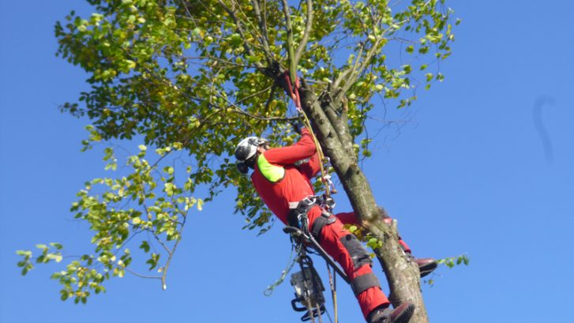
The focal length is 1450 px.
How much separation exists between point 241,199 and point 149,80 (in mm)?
2868

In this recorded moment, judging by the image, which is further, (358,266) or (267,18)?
(267,18)

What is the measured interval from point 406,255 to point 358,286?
63 centimetres

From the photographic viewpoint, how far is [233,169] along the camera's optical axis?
2059 centimetres

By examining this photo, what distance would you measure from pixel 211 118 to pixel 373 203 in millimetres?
4400

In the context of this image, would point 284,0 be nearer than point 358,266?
No

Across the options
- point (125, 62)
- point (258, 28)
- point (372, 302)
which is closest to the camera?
point (372, 302)

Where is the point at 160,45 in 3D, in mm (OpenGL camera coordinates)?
(-1335, 1226, -15281)

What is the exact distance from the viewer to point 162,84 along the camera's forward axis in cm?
1813

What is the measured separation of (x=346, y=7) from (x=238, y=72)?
162 centimetres

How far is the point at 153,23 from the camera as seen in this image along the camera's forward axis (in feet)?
47.6

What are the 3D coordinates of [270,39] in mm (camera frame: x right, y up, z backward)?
(-218, 1596, -18987)

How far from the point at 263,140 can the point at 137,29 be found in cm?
173

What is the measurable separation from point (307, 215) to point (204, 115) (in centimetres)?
406

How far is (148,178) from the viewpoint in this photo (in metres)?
14.5

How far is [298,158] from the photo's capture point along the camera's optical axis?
1371 cm

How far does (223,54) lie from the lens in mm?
18129

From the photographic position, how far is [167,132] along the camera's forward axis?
1923 centimetres

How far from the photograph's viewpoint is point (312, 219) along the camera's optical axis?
44.3ft

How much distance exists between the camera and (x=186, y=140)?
56.0 feet

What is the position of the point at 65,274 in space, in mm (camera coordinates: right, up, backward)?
(-2104, -1075, -13765)

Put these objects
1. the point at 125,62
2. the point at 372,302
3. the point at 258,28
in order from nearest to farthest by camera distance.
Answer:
the point at 372,302
the point at 125,62
the point at 258,28

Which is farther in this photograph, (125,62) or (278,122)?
(278,122)
